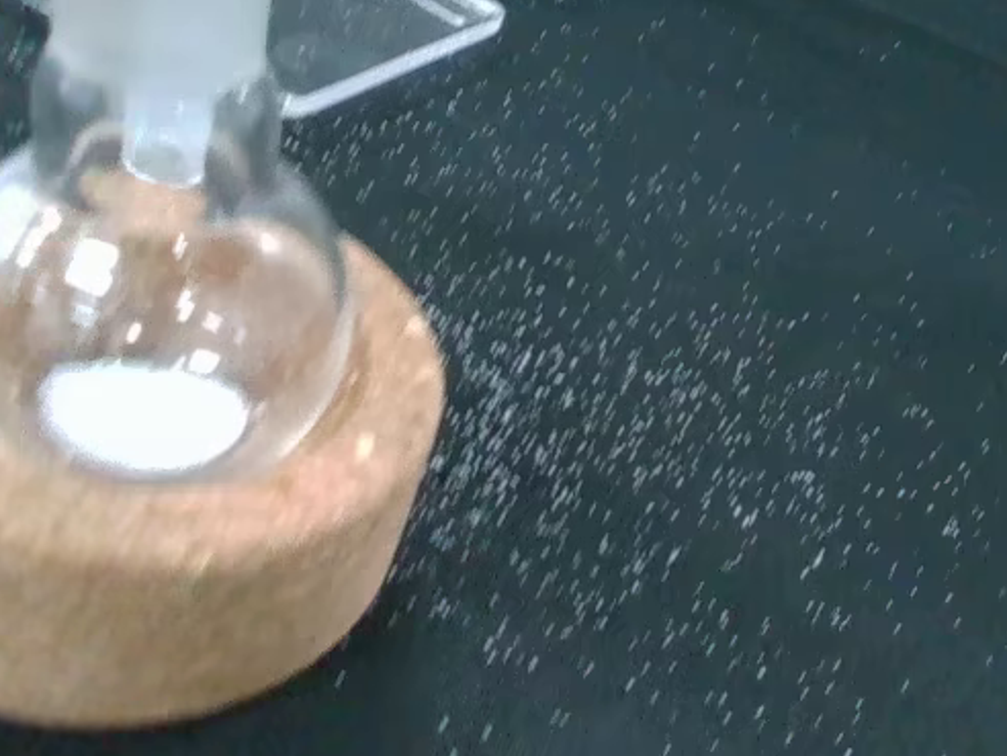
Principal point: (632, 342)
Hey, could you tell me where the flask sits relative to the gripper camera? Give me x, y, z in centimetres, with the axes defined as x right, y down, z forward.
(-5.6, -0.4, 15.1)
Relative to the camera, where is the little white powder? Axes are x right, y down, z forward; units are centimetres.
(-5.8, 0.9, 15.0)
